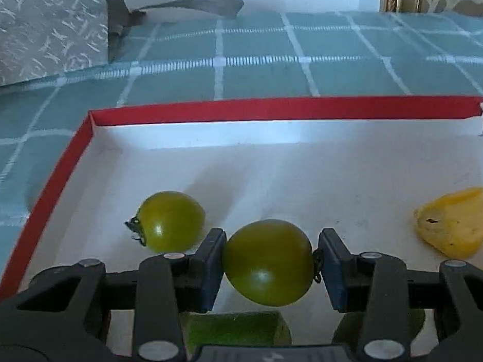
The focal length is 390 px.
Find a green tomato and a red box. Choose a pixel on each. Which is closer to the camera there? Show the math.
Green tomato: pixel (268, 262), depth ≈ 12.6 cm
Red box: pixel (45, 194), depth ≈ 19.8 cm
Compare the depths: 12.6 < 19.8
Closer: green tomato
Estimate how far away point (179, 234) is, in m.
0.188
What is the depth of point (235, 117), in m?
0.276
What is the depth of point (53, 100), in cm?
34.7
